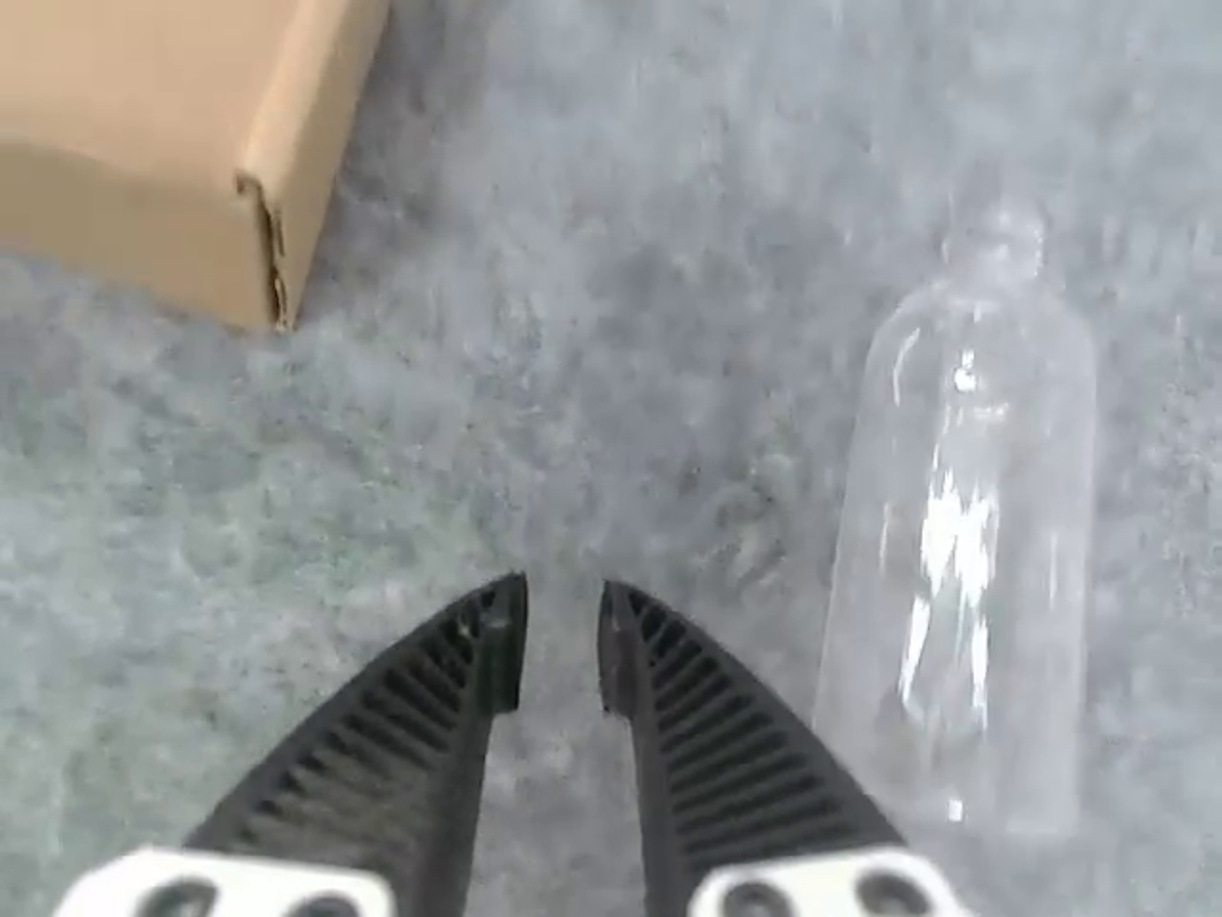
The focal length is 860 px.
**If someone accidentally deleted half the image and the part of the cardboard box at 176,128 vanished, which half went, left or right?
A) left B) right**
A

**If each half of the frame held a separate inventory, which half's inventory, right or left, would be missing the cardboard box at 176,128?
A) right B) left**
A

